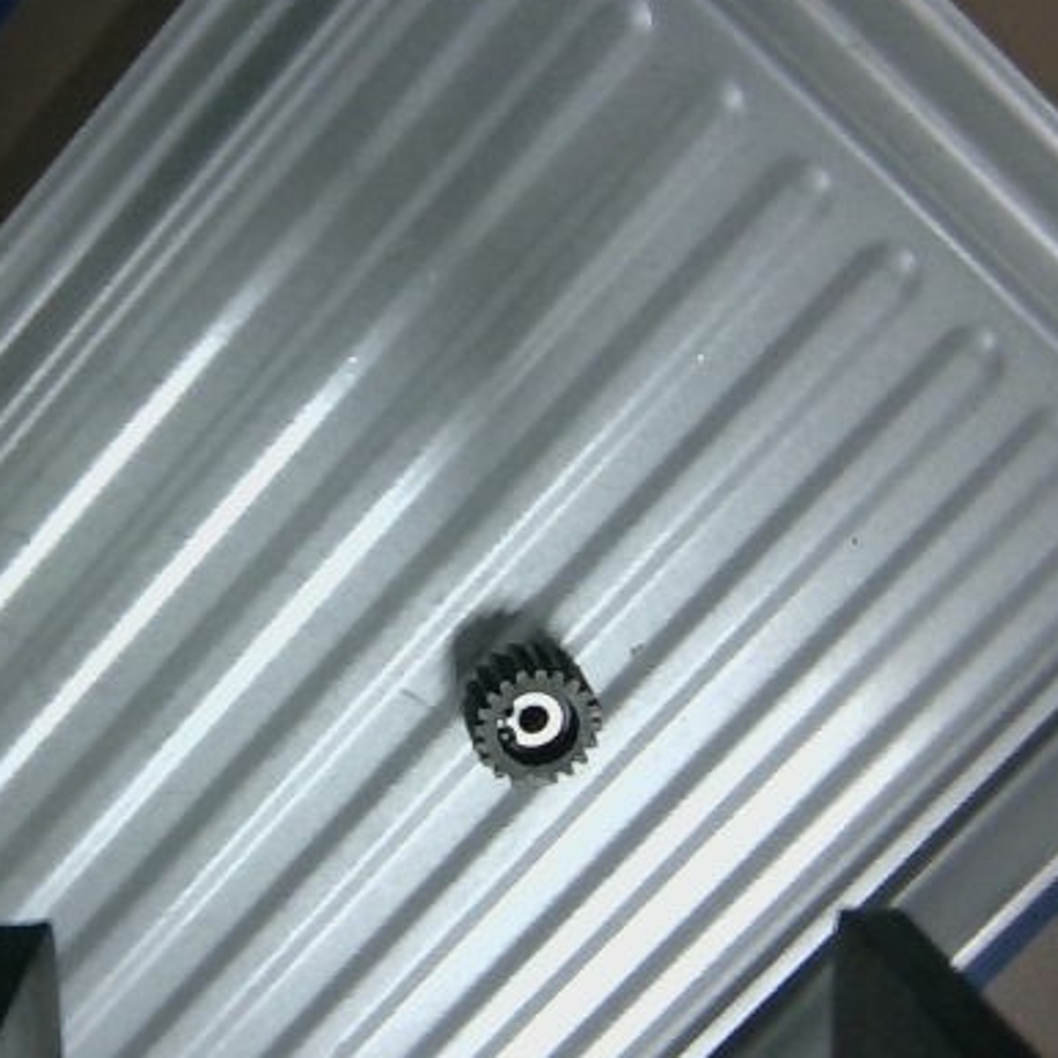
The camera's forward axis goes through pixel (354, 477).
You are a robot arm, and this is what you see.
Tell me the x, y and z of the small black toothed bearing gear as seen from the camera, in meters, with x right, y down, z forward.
(0.029, 0.036, 0.208)
